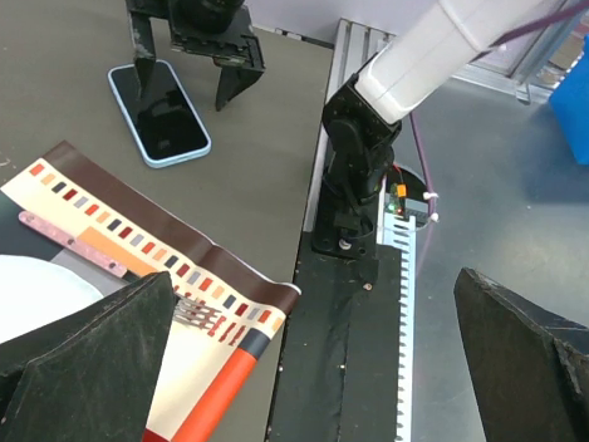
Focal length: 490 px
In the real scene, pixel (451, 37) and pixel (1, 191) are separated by 17.0 inches, point to point.
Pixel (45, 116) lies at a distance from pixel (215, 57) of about 8.0 inches.
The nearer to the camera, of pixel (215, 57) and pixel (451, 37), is pixel (451, 37).
